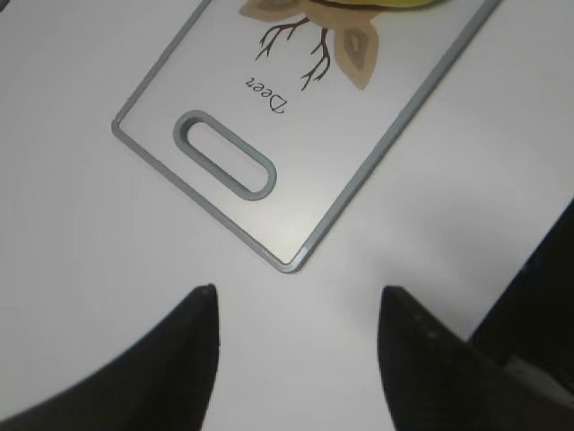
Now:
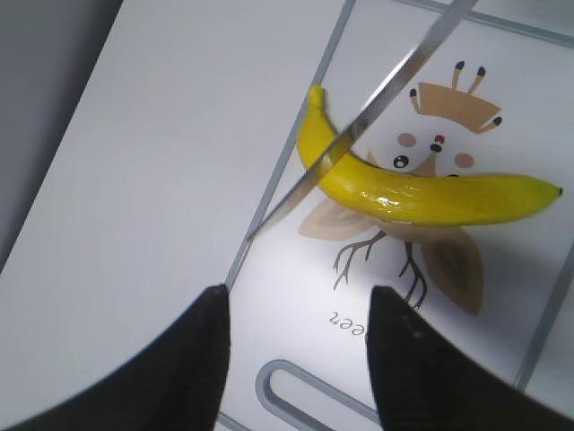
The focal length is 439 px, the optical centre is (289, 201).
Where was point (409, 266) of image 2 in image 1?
[320, 47]
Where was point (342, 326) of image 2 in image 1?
[254, 88]
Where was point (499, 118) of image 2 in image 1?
out of view
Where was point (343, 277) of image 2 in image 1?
[265, 50]
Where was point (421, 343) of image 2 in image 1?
on the gripper
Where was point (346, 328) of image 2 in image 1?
[258, 90]
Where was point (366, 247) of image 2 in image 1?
[290, 29]
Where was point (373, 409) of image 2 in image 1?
[263, 156]
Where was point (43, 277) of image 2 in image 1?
[24, 31]
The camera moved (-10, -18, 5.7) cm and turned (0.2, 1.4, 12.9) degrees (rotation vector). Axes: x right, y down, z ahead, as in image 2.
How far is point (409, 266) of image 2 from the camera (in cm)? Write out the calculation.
Match in image 1: (320, 47)
Lens distortion: small
Corrected for the turn = (320, 47) rotated by (-0.2, -1.4, -12.9) degrees = (274, 47)
Parallax in y = 47 - 266 = -219 px
Pixels from centre = 47 - 201 = -154 px
Depth = (focal length * move down - pixels from centre * move ahead) / parallax = (439 * (-18) - (-154) * 5.7) / (-219) = (-7902 - (-877.8)) / (-219) = -7024.2 / (-219) = 32.1 cm
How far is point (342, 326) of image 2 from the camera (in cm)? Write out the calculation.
Match in image 1: (254, 88)
Lens distortion: small
Corrected for the turn = (254, 88) rotated by (-0.2, -1.4, -12.9) degrees = (219, 101)
Parallax in y = 101 - 326 = -225 px
Pixels from centre = 101 - 201 = -100 px
Depth = (focal length * move down - pixels from centre * move ahead) / parallax = (439 * (-18) - (-100) * 5.7) / (-225) = (-7902 - (-570)) / (-225) = -7332 / (-225) = 32.6 cm
